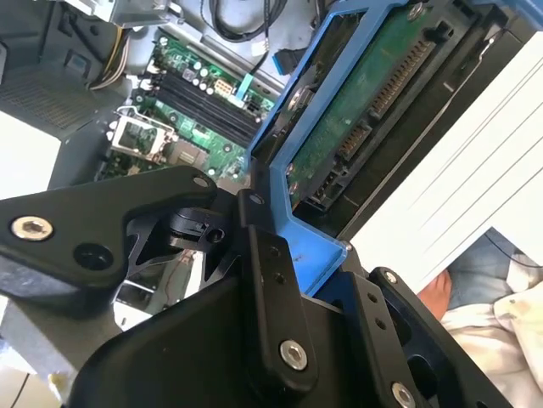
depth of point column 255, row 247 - 0.089 m
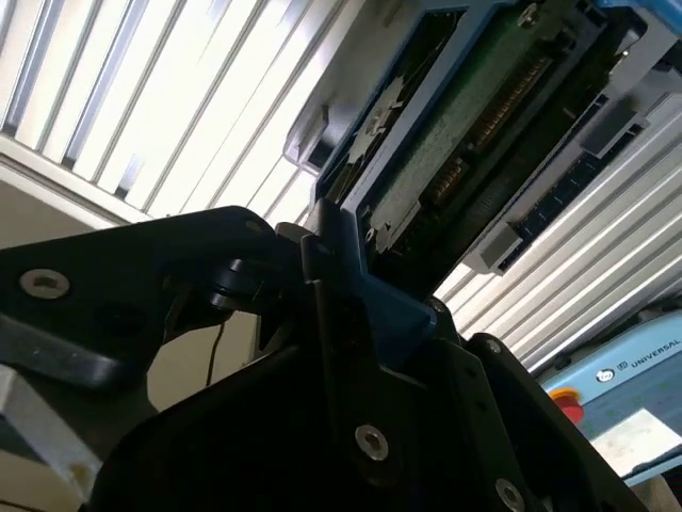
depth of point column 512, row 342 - 0.416 m
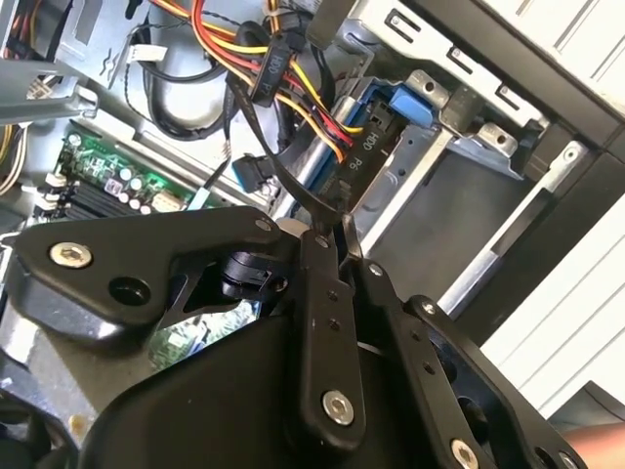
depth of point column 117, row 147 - 0.296 m
